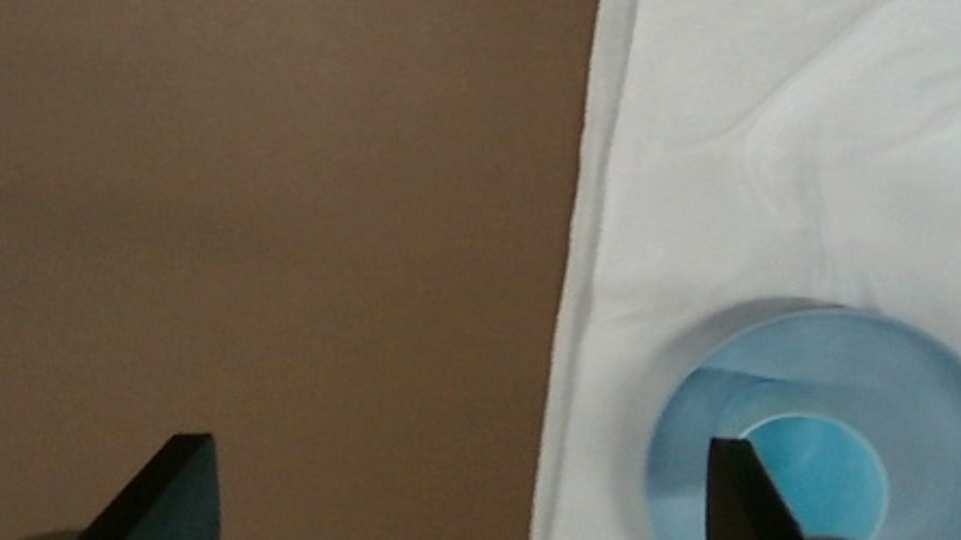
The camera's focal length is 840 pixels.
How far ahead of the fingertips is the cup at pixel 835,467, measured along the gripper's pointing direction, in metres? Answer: Around 0.283 m
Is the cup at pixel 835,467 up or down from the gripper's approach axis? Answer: Down
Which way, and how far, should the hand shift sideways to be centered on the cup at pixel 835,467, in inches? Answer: 7.4 in right
